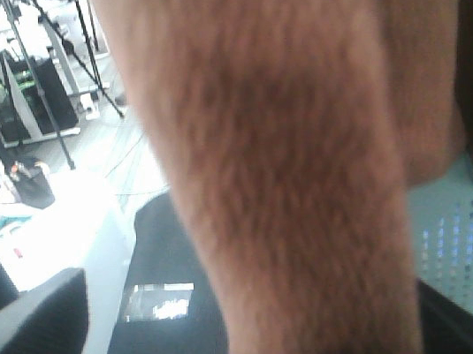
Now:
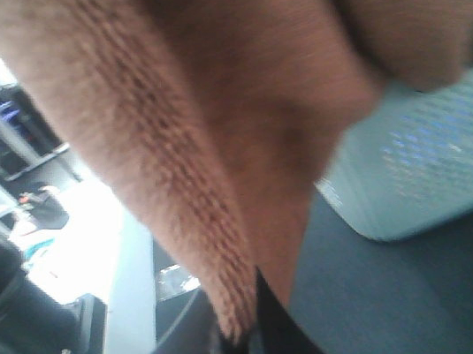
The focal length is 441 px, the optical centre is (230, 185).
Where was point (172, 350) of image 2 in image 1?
on the gripper
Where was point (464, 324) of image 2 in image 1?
out of view
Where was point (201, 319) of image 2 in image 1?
on the gripper
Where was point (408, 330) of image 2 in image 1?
out of view
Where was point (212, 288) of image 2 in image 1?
moved
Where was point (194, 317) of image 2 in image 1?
on the gripper
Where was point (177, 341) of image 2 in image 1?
on the gripper
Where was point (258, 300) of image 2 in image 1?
on the gripper
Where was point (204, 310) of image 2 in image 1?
on the gripper
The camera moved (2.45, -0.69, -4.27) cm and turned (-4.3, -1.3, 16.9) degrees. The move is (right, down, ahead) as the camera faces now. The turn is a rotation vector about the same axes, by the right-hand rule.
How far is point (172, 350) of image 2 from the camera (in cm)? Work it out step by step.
In image 1: it moves with the camera, so can't triangulate
Estimated depth ≈ 7.7 cm
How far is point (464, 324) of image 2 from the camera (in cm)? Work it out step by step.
In image 1: out of view, so can't triangulate
Estimated depth ≈ 32.3 cm
